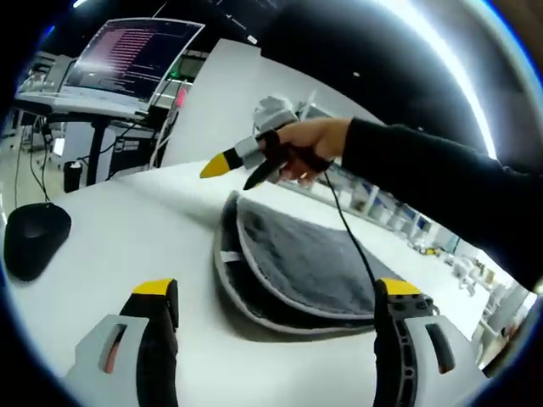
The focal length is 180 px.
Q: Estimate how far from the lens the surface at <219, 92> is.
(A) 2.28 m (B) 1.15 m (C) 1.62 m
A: A
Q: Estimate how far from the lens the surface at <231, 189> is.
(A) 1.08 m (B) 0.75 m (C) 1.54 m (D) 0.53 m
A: D
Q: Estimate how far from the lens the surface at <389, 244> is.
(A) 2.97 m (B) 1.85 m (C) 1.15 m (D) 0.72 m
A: D
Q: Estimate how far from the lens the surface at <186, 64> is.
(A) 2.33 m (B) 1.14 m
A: A
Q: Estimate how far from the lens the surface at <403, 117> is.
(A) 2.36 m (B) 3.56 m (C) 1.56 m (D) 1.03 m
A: A
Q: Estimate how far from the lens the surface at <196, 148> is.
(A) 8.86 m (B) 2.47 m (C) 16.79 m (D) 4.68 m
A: B
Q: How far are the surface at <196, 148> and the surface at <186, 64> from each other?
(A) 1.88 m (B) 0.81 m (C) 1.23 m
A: A
